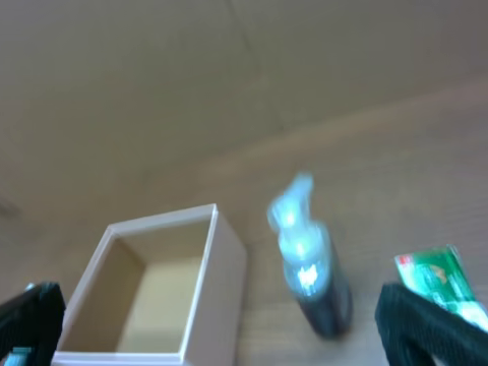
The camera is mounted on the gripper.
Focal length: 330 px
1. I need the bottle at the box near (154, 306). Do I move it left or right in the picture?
Left
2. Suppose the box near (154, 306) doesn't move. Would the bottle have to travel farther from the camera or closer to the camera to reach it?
Farther
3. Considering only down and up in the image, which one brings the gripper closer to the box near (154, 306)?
Down
